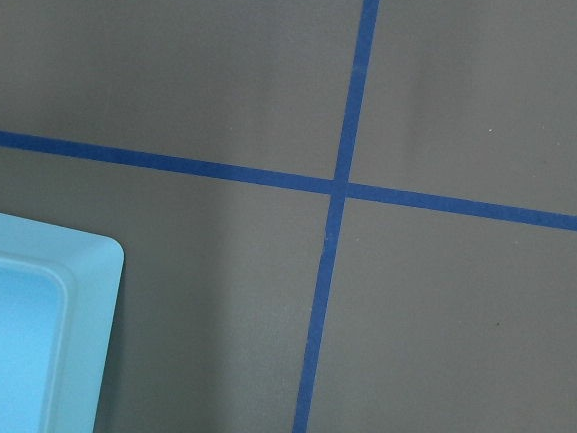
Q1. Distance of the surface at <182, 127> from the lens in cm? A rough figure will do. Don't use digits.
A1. Thirty-one centimetres.

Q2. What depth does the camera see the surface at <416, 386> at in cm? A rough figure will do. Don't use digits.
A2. Thirty-three centimetres.

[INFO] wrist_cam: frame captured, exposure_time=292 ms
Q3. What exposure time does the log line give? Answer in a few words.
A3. 292 ms

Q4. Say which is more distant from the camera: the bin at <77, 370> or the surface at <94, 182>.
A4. The surface at <94, 182>.

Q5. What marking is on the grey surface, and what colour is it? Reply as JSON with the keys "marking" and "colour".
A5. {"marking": "crossing lines", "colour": "blue"}

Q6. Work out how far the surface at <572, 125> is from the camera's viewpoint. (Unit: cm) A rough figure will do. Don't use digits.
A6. Thirty centimetres.

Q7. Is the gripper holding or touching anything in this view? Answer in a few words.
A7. Nothing that can be seen

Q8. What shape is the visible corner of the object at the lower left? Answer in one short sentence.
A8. The corner is rounded.

